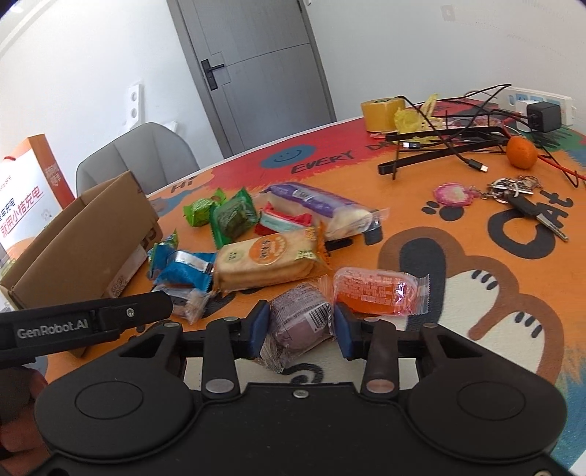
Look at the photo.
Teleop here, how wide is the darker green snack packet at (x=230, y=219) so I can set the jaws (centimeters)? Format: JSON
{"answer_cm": 4.9}

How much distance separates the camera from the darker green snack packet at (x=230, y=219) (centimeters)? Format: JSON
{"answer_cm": 26.5}

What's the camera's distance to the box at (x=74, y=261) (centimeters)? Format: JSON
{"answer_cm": 19.1}

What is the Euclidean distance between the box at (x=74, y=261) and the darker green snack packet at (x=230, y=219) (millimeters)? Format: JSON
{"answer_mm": 167}

